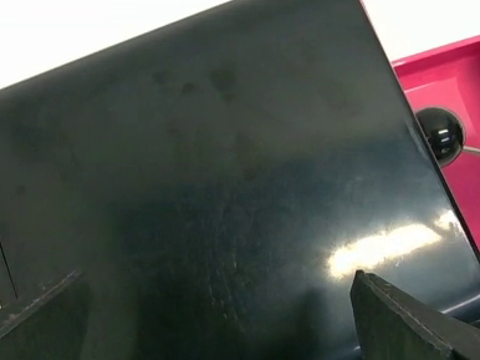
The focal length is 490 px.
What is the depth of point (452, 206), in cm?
19.8
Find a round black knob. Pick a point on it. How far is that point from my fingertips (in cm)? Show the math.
Where the fingertips would meet: at (218, 282), depth ≈ 14.9 cm
Round black knob: at (442, 127), depth ≈ 22.6 cm
Forward = object depth - fingertip depth = 22.6 - 14.9 = 7.7 cm
Right of the fingertips ≈ 10.0 cm
Down from the fingertips ≈ -6.2 cm
Distance = √(forward² + right² + down²) = √(7.7² + 10.0² + (-6.2)²) = 14.1 cm
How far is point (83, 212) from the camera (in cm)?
20.2
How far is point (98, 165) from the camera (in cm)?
20.5
